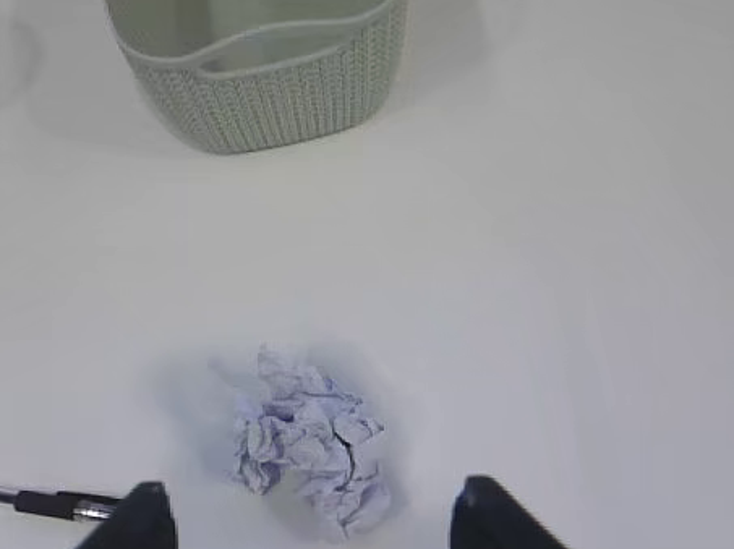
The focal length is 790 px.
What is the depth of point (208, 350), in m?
0.408
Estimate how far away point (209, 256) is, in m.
0.433
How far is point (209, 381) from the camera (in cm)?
40.1
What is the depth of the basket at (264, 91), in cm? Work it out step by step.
True size ≈ 13.9 cm
Edges: (128, 66), (397, 66)
Size in pixels = 397 − 128 = 269 px
Depth = focal length × true size ÷ size in pixels = 790 × 13.9 ÷ 269 = 40.8 cm
